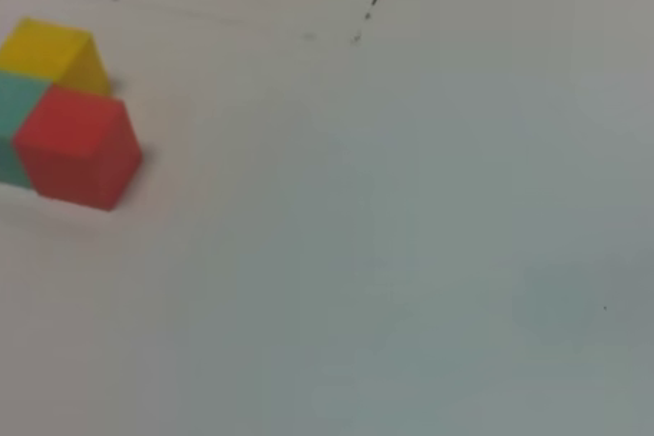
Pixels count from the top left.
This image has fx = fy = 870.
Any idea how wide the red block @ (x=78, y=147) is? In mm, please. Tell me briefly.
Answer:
Around 60 millimeters across.
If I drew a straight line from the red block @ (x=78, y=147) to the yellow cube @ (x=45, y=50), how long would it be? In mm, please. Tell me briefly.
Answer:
Roughly 73 millimeters in a straight line.
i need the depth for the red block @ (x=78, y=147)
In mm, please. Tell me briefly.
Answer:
I'd estimate 420 millimeters.
